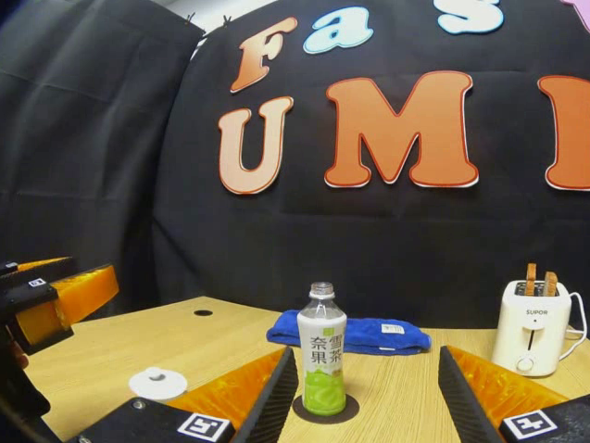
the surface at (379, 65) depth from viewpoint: 64 centimetres.
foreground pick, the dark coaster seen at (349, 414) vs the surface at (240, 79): The dark coaster seen at (349, 414).
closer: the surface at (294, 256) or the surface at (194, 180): The surface at (294, 256).
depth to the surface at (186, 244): 101 centimetres.
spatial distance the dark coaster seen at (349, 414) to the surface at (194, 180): 91 centimetres.
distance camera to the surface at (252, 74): 91 centimetres.
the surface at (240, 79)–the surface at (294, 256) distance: 73 centimetres.
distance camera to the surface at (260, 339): 61 centimetres.
